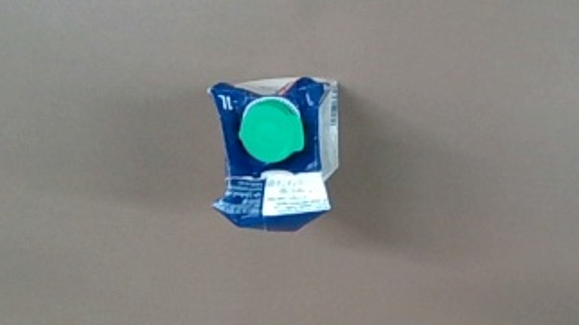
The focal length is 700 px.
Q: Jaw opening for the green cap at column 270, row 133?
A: 3.3 centimetres
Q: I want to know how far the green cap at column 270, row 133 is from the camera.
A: 35.9 centimetres
